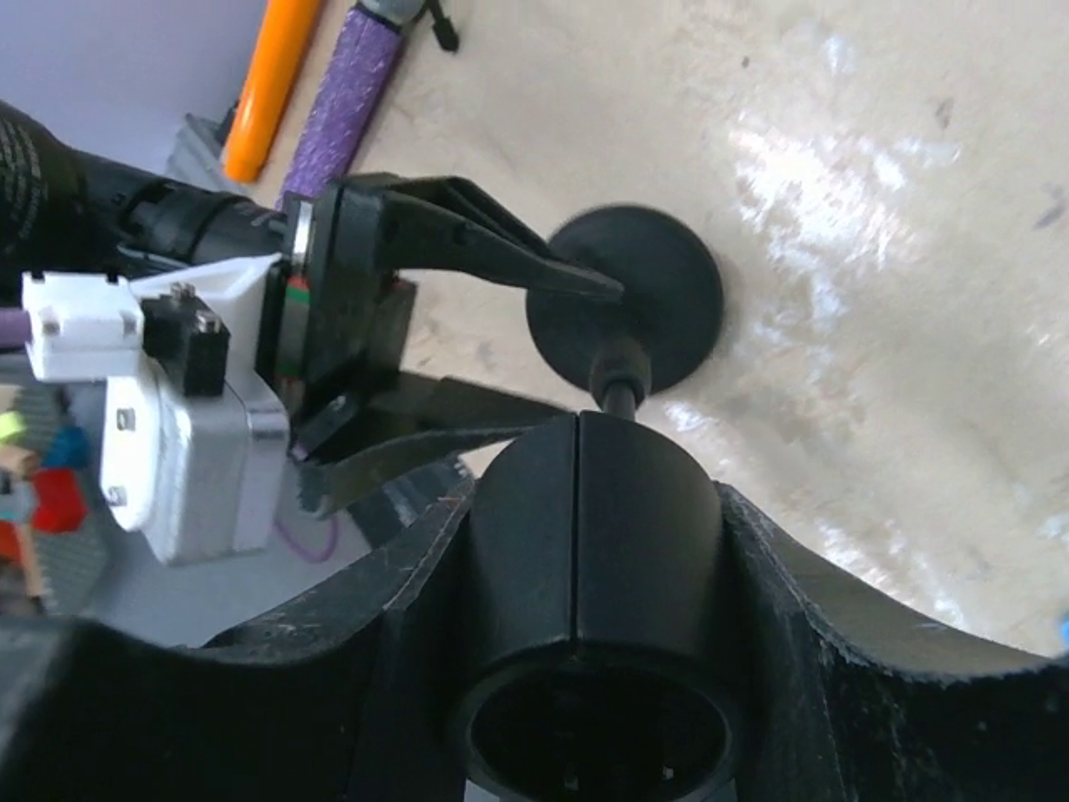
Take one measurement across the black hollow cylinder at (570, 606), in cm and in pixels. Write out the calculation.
Actual span ≈ 3.8 cm
Opposite edges: (462, 601), (734, 615)
Apparent span = sqrt((734 - 462)^2 + (615 - 601)^2) = 272 px
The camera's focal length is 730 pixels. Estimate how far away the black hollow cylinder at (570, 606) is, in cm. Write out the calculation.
Depth = focal length * actual span / apparent span = 730 * 3.8 / 272 = 10.2 cm
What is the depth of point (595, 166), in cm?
46.6
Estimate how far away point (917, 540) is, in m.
0.359
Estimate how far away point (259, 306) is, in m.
0.206
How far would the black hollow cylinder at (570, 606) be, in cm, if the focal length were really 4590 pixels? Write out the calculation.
Depth = focal length * actual span / apparent span = 4590 * 3.8 / 272 = 64.1 cm
